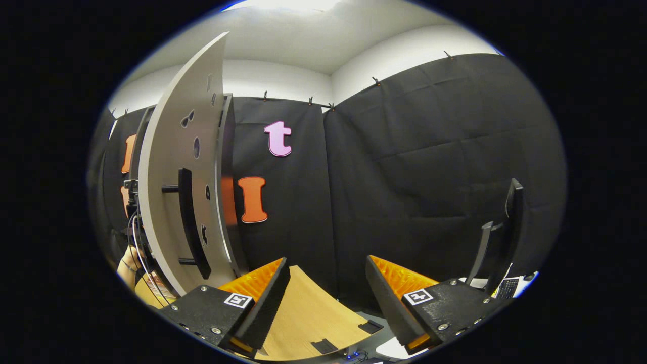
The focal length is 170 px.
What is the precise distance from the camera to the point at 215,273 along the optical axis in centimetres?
24.9

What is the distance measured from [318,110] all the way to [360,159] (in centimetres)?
70.6

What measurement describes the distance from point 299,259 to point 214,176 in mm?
945

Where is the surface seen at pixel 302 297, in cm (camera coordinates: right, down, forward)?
(-10.2, 59.8, 58.1)

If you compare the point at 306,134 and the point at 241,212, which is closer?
the point at 241,212

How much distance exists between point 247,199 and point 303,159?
526 millimetres

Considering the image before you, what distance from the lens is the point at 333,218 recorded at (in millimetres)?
1241

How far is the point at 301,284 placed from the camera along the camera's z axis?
0.708 metres

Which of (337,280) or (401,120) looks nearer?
(401,120)

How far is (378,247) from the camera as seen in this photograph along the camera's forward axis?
0.857 metres

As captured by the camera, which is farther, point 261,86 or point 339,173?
point 261,86

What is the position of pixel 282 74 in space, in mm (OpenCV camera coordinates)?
(-574, -1743, 1676)

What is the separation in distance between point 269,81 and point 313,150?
1.386 metres

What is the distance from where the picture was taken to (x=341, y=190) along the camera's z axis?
3.878 ft

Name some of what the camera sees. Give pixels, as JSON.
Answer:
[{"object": "wooden table", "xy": [308, 313]}, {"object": "dark monitor", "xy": [500, 232]}, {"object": "open door", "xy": [167, 151]}]

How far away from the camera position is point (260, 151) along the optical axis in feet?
3.416

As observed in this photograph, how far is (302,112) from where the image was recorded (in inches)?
48.63

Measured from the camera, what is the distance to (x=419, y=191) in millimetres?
681
